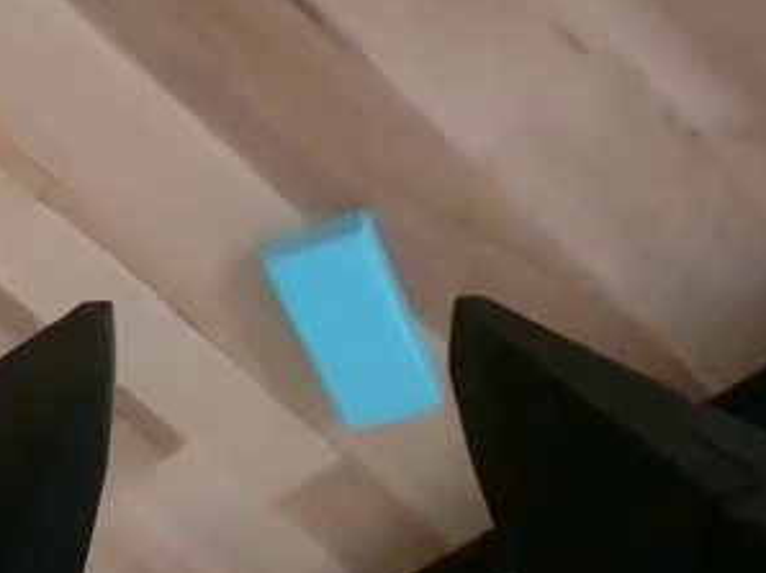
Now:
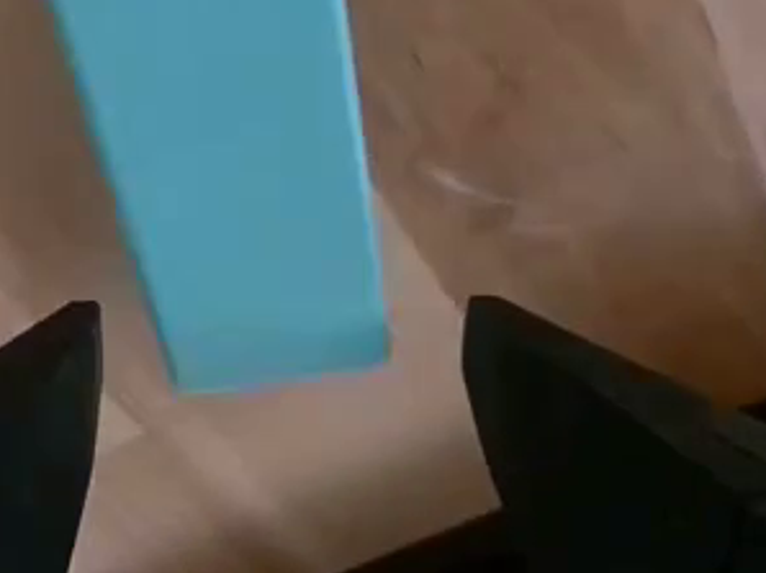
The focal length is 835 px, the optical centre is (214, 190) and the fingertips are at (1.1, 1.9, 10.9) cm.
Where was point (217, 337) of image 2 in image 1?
[357, 398]
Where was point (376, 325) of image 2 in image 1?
[430, 394]
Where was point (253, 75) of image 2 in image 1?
[351, 290]
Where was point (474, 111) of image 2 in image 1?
[460, 283]
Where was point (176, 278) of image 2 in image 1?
[334, 371]
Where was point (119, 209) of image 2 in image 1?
[305, 345]
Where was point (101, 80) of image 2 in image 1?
[291, 298]
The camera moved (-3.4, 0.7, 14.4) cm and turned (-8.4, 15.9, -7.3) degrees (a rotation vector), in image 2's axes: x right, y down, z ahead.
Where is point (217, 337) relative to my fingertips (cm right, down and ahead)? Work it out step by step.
In image 1: (357, 398)
Lens distortion: small
Without the rotation = (357, 398) rotated by (8.4, -15.9, 7.3) degrees = (104, 272)
Disparity in x = 104 - 217 = -113 px
Pixels from centre = 104 - 214 = -110 px
Depth = (focal length × move right - pixels from centre × move ahead) / disparity = (835 × (-3.4) - (-110) × 14.4) / (-113) = (-2839 - (-1584)) / (-113) = -1255 / (-113) = 11.1 cm
Right of the camera = (x - centre x) × depth / focal length = (217 - 214) × 11.1 / 835 = 0.0 cm
Down from the camera = (y - centre y) × depth / focal length = (337 - 190) × 11.1 / 835 = 2.0 cm
Offset = (right, down, depth) - fingertips = (0.0, 2.0, 11.1) - (1.1, 1.9, 10.9) = (-1.1, 0.1, 0.2) cm
Between the fingers? yes
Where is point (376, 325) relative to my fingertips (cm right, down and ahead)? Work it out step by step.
In image 1: (430, 394)
Lens distortion: small
Without the rotation = (430, 394) rotated by (8.4, -15.9, 7.3) degrees = (173, 274)
Disparity in x = 173 - 376 = -203 px
Pixels from centre = 173 - 214 = -41 px
Depth = (focal length × move right - pixels from centre × move ahead) / disparity = (835 × (-3.4) - (-41) × 14.4) / (-203) = (-2839 - (-590.4)) / (-203) = -2248.6 / (-203) = 11.1 cm
Right of the camera = (x - centre x) × depth / focal length = (376 - 214) × 11.1 / 835 = 2.2 cm
Down from the camera = (y - centre y) × depth / focal length = (325 - 190) × 11.1 / 835 = 1.8 cm
Offset = (right, down, depth) - fingertips = (2.2, 1.8, 11.1) - (1.1, 1.9, 10.9) = (1.1, -0.1, 0.2) cm
Between the fingers? yes
